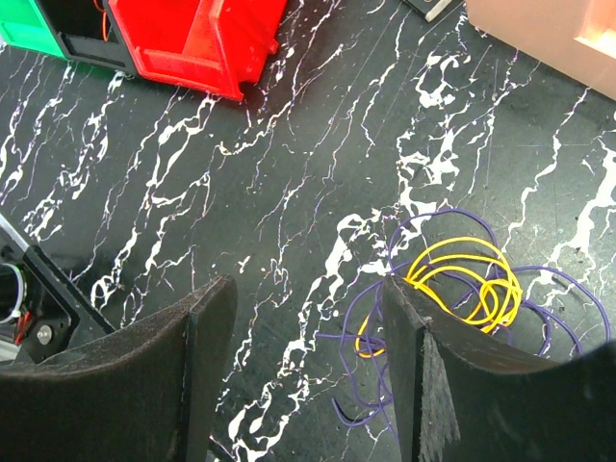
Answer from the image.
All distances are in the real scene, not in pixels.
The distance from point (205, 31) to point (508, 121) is 29.1 cm.
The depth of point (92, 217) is 44.5 cm.
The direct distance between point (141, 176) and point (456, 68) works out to 30.5 cm.
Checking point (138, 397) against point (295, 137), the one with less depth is point (138, 397).
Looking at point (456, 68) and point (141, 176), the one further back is point (141, 176).
